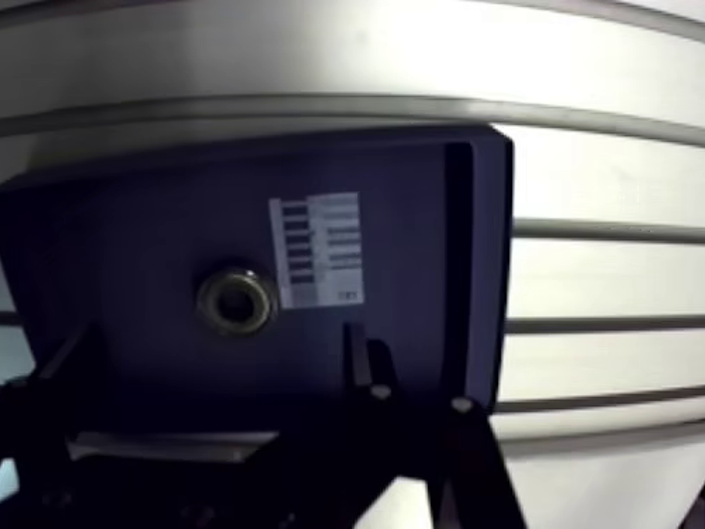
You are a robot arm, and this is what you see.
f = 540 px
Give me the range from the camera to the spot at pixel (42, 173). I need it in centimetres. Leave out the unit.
19.9
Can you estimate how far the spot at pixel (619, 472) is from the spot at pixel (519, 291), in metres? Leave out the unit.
0.148
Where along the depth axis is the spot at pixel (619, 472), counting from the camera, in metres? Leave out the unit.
0.283
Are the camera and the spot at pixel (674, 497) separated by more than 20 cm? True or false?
true
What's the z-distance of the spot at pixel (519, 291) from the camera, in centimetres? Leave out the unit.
24.3
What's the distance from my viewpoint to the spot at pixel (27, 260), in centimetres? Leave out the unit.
20.5
